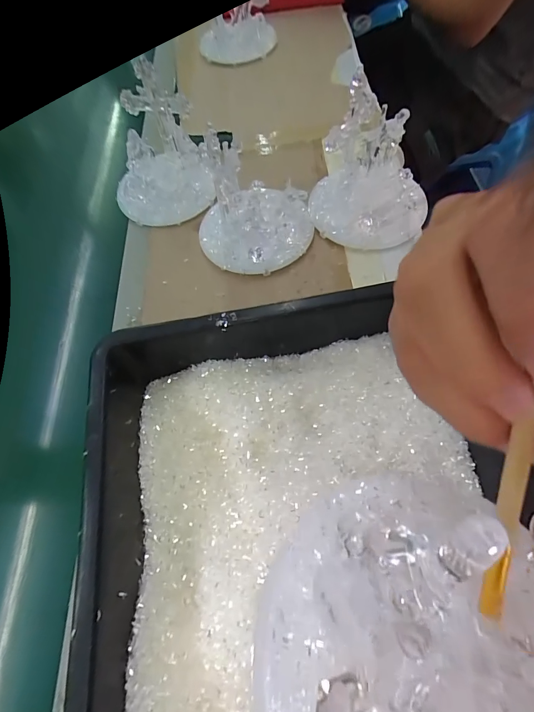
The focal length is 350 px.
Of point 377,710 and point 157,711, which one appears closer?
point 377,710

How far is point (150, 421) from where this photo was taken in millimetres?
278

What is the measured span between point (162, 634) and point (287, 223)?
0.370 meters

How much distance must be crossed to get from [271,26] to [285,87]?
83mm

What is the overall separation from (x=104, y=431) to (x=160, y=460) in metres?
0.056

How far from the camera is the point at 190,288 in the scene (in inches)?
15.38

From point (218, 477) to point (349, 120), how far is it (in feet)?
1.123

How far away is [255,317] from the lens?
0.255 metres

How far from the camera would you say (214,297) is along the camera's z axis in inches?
15.04

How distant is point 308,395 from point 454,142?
2.513 ft

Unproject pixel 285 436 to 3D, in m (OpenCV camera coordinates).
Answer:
(0.014, 0.065, 0.280)

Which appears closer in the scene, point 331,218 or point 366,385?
point 366,385

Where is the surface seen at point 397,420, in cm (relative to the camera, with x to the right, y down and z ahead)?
(10.2, 5.0, 27.6)

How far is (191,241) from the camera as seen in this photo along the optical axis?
1.371 feet

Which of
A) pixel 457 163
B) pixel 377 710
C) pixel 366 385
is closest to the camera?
pixel 377 710

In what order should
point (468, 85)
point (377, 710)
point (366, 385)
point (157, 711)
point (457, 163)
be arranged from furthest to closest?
point (457, 163) → point (468, 85) → point (366, 385) → point (157, 711) → point (377, 710)

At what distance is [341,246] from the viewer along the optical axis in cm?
38.6

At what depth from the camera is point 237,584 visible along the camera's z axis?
216mm

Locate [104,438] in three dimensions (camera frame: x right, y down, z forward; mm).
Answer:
(-104, 52, 223)

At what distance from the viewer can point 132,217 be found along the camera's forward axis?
0.436 meters

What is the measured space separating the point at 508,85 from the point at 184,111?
67.4cm

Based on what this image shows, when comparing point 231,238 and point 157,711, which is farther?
point 231,238

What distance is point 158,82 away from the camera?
37.3 centimetres
